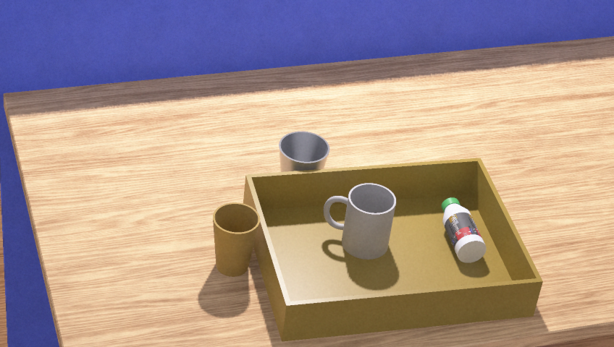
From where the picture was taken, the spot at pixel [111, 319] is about 2.1 metres away.
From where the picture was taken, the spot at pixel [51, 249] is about 2.3 metres away.
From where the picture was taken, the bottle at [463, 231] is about 2.3 metres away.
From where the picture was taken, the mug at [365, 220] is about 2.3 metres away.
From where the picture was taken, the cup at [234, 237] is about 2.2 metres away.
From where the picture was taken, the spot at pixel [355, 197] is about 2.3 metres away.
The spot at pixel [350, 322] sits 2.2 metres from the camera.
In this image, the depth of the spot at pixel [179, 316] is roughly 2.2 metres.
